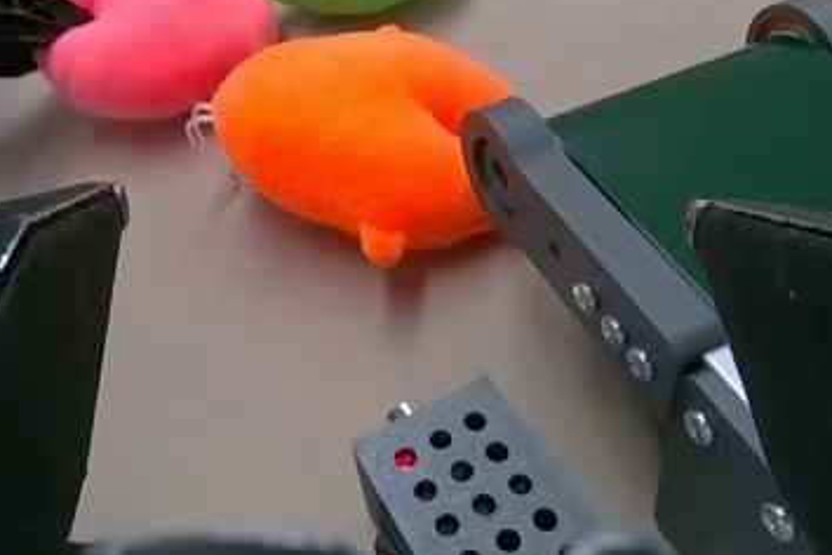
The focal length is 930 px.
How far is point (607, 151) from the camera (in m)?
0.25
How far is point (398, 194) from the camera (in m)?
0.29
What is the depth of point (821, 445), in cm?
7.9
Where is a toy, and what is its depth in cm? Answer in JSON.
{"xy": [182, 15], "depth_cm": 36.1}
